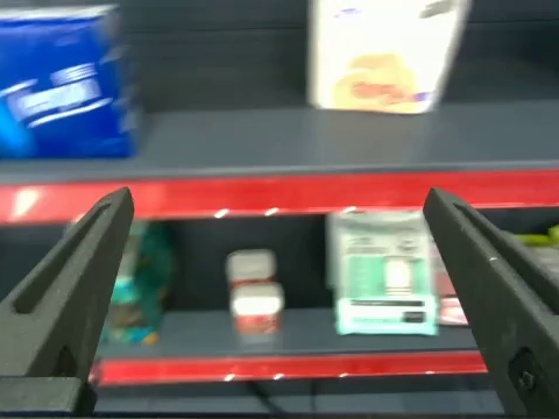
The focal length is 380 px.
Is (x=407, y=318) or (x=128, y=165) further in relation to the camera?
(x=407, y=318)

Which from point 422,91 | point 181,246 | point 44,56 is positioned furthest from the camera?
point 181,246

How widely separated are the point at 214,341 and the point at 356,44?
549 millimetres

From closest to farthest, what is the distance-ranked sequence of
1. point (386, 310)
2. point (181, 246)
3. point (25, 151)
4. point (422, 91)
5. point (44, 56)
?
point (44, 56)
point (25, 151)
point (422, 91)
point (386, 310)
point (181, 246)

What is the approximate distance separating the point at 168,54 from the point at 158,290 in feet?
1.385

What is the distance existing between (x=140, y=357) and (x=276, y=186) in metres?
0.465

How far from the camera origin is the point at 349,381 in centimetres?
101.2

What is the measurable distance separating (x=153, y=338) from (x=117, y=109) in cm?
46.7

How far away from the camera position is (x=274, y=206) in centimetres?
39.5

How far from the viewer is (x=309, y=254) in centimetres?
85.2

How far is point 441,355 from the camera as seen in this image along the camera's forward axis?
698 mm

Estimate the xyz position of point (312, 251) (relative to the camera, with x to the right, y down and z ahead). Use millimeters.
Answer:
(70, 96, 855)

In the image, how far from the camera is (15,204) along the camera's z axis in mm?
380

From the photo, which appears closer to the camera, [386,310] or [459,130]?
[459,130]

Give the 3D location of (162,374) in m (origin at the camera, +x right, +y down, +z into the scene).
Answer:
(-0.210, 0.294, 0.664)

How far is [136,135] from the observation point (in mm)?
432

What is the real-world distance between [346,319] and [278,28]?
1.640 feet

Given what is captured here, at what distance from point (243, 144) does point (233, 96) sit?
0.427 ft

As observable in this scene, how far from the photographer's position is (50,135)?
0.385 metres

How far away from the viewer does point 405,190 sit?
397mm

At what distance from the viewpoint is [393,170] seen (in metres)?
0.390

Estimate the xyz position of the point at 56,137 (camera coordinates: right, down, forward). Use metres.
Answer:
(-0.235, -0.075, 0.387)
